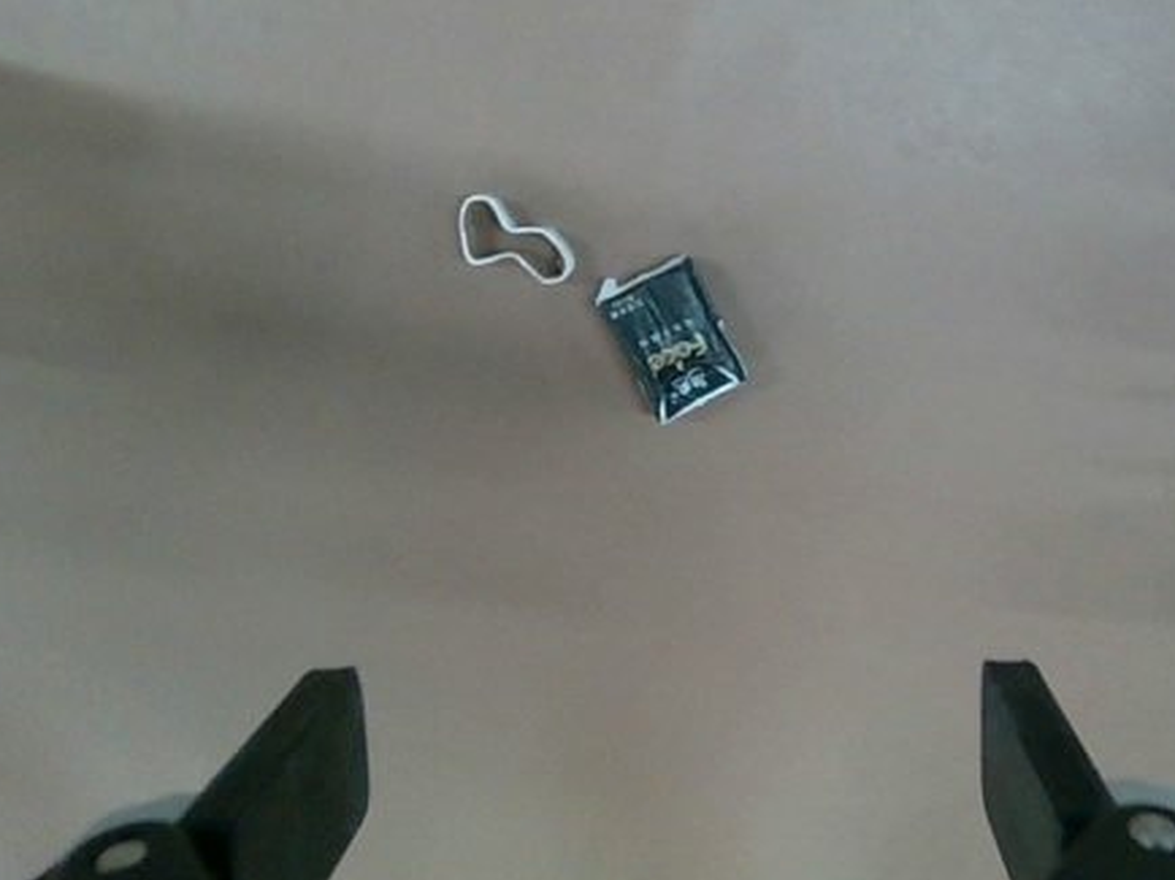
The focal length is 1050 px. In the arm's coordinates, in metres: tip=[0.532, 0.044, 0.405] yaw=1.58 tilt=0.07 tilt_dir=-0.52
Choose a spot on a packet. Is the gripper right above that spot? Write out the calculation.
Packet: at (670, 339)
Spot straight below the gripper: (740, 282)
Gap right in the picture ≈ -0.036 m
Gap up in the picture ≈ -0.025 m
Picture right, in the arm's axes = (cos(yaw), sin(yaw)) = (cos(1.58), sin(1.58)) = (-0.009, 1.000)
Picture up, in the arm's axes = (-sin(yaw), cos(yaw)) = (-1.000, -0.009)
Move = gap right * picture right + gap up * picture up = -0.036 * (-0.009, 1.000) + (-0.025) * (-1.000, -0.009) = (0.025, -0.036) m
New position = tip + move = (0.532, 0.044) + (0.025, -0.036) = (0.557, 0.008) m
Length of the move = sqrt(0.025^2 + (-0.036)^2) = 0.044 m
Lined up (within 0.02 m)? 0.044 >= 0.02, so no
